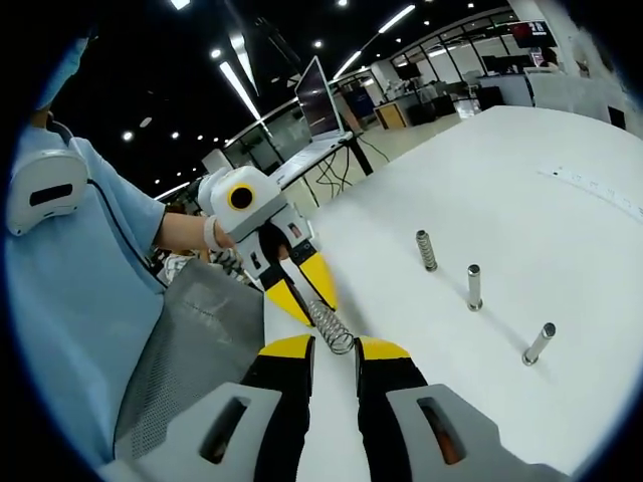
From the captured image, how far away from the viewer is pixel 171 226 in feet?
0.994

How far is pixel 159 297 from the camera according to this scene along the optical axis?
0.820 ft

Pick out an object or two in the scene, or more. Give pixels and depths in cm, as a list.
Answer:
- spring (332, 323): 13.6 cm

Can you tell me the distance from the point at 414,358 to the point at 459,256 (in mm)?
141

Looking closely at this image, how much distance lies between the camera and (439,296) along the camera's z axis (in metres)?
0.212

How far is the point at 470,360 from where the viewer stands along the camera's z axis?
14.0cm

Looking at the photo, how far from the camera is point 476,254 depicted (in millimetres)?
221

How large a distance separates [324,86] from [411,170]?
0.319 metres

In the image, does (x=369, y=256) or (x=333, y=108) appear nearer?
(x=369, y=256)

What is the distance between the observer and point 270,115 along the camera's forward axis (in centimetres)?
484.6

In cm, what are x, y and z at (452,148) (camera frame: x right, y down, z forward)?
(34.4, -27.5, 48.4)

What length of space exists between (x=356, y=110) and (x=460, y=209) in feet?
19.496

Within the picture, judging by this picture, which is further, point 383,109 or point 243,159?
point 243,159

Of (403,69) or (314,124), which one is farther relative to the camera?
(403,69)

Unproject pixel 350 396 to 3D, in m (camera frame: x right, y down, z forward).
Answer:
(0.020, 0.152, 0.175)

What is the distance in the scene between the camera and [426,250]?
0.745ft

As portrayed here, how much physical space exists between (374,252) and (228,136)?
20.210 feet

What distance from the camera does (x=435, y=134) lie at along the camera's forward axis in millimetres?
2907
